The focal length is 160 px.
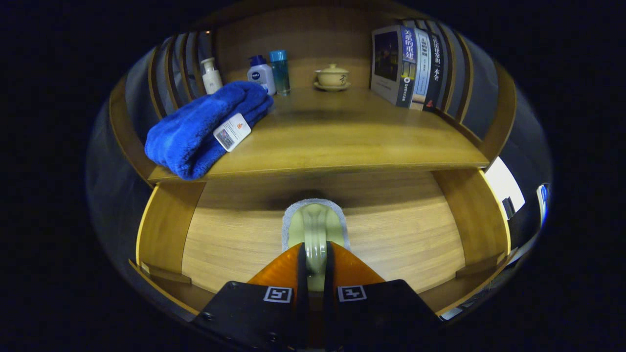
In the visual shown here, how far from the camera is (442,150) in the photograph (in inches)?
6.33

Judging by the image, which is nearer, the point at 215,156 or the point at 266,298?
the point at 266,298

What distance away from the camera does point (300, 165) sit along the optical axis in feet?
0.495

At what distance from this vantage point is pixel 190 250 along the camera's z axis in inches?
7.72

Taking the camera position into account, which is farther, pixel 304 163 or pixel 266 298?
pixel 304 163

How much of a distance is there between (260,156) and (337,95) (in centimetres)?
27.3

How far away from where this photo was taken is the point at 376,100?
0.288 m

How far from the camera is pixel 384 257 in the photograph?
187 millimetres

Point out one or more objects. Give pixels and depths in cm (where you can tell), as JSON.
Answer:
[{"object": "countertop", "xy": [352, 139], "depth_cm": 17.6}, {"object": "slim blue bottle", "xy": [280, 71], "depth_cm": 28.0}, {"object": "wooden drawer", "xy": [230, 244], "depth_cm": 21.0}, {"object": "white pump bottle", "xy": [211, 76]}, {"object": "folded blue towel", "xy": [205, 127], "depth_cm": 12.7}, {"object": "saucer", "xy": [332, 88], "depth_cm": 31.6}]

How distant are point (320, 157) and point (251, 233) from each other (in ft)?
0.567

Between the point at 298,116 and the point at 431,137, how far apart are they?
20.8 cm

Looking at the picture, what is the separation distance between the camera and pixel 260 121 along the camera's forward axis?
0.228 m

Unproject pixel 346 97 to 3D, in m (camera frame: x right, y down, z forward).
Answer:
(0.065, -0.214, 0.301)

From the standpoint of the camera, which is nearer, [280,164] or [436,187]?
[280,164]

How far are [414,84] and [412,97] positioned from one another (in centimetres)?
3.6

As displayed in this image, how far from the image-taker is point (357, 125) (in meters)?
0.201

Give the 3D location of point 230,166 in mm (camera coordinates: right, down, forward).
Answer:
(-94, -20, 155)

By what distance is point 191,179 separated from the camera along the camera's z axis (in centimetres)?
12.9
